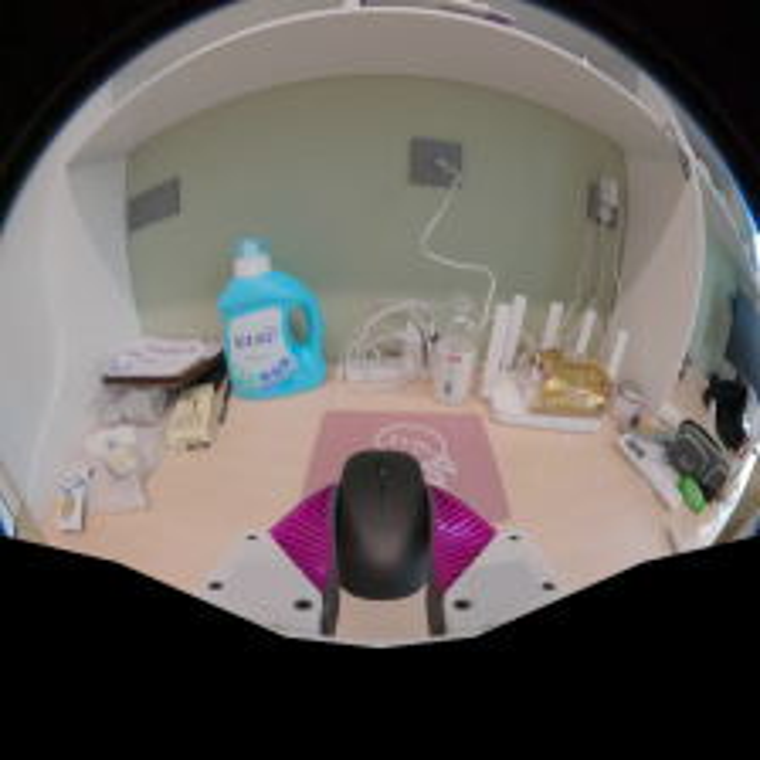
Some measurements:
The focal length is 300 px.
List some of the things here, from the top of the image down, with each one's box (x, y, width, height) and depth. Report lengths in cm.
1. white cable: [587, 227, 20, 112], 52.4 cm
2. blue detergent bottle: [217, 238, 109, 162], 46.4 cm
3. clear plastic bottle: [434, 292, 44, 112], 44.8 cm
4. white wifi router: [482, 295, 146, 136], 47.8 cm
5. white cable: [336, 299, 108, 101], 58.3 cm
6. white cable: [373, 299, 75, 23], 54.9 cm
7. notebook: [102, 336, 122, 51], 47.1 cm
8. gold foil package: [516, 349, 98, 68], 42.0 cm
9. small silver can: [611, 380, 30, 44], 42.1 cm
10. yellow box: [166, 383, 48, 68], 39.8 cm
11. pink mouse pad: [302, 411, 207, 111], 40.8 cm

